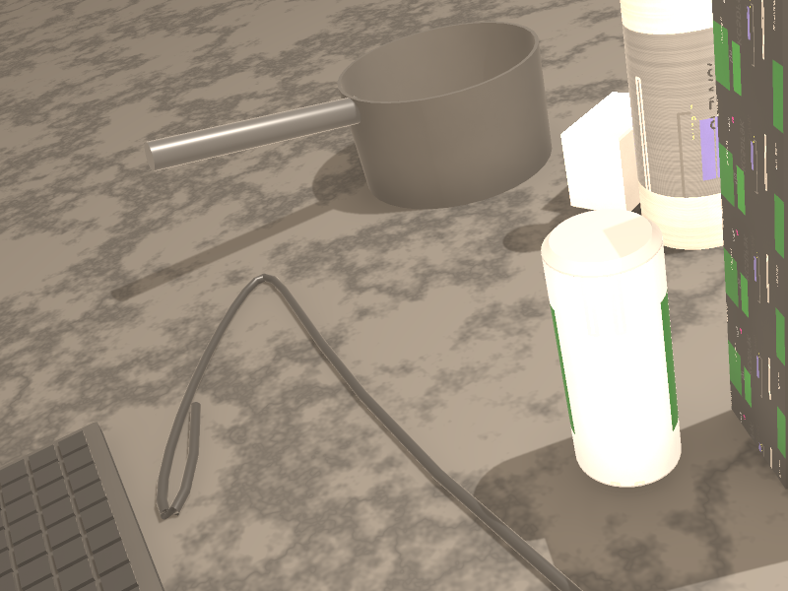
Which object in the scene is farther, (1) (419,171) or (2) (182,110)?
(2) (182,110)

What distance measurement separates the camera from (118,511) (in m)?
0.515

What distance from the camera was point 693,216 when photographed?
0.607 m

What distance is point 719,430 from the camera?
0.480m

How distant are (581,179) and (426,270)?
133 mm

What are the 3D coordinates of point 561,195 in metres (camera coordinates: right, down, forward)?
(0.131, -0.078, 0.725)

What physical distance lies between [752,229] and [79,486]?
0.389m

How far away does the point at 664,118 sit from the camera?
578mm

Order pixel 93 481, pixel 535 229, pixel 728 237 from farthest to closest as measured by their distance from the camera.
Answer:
pixel 535 229 → pixel 93 481 → pixel 728 237

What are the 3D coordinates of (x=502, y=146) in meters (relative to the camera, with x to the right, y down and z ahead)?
(0.086, -0.118, 0.732)

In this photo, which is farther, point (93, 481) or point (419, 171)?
point (419, 171)

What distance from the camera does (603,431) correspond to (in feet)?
1.448

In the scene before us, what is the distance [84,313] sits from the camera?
2.447 feet

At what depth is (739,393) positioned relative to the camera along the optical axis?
0.470 metres

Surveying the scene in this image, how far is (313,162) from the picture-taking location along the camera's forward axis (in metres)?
0.893

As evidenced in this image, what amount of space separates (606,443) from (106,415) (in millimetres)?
342

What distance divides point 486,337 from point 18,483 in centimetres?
29.8

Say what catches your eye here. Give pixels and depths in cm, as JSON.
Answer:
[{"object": "can", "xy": [615, 344], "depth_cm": 40.9}, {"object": "pot", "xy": [422, 134], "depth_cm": 71.8}]
